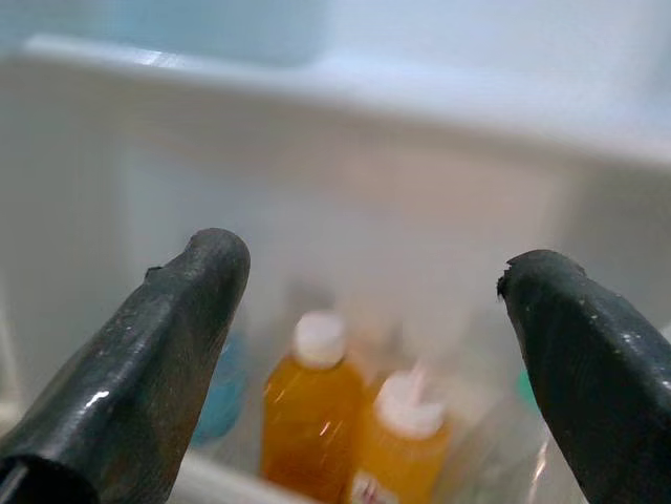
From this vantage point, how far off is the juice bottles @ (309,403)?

~9.4 inches

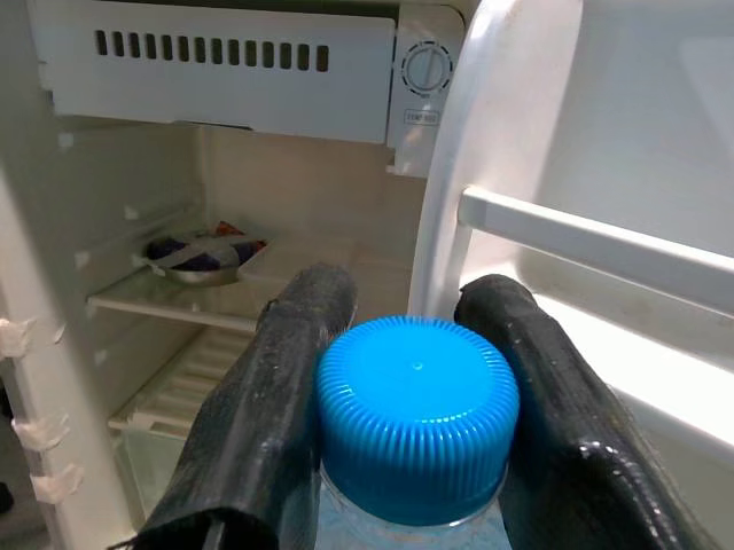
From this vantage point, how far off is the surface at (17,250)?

~17.0 inches

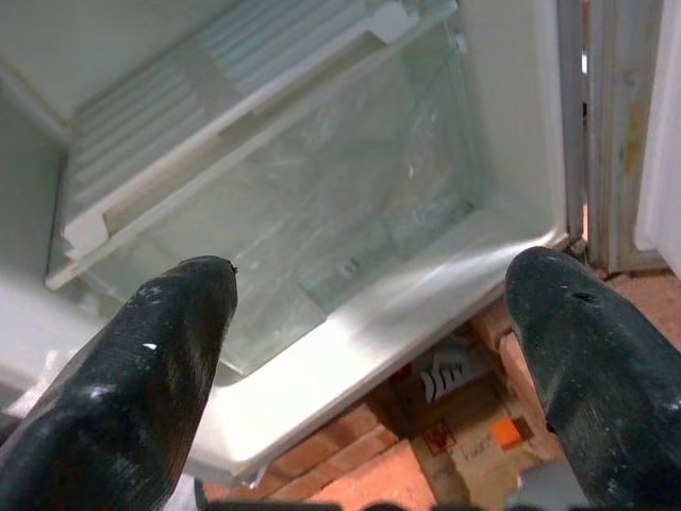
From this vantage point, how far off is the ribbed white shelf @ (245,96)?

~11.9 inches

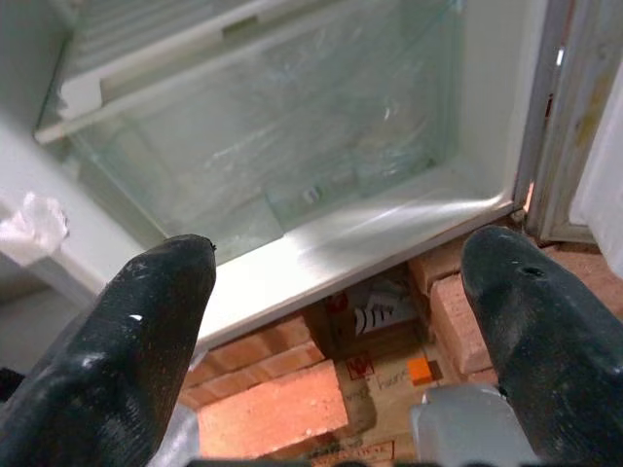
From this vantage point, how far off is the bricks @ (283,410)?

~20.1 inches

